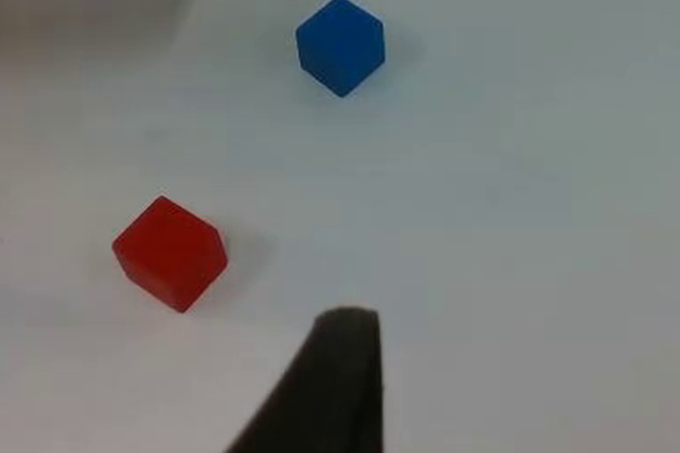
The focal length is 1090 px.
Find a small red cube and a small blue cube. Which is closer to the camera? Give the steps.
Small red cube: pixel (171, 250), depth: about 42.4 cm
Small blue cube: pixel (340, 44), depth: about 49.2 cm
Comparison: 42.4 < 49.2
Closer: small red cube
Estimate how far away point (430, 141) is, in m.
0.490
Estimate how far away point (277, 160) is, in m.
0.485
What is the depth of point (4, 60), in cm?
52.9
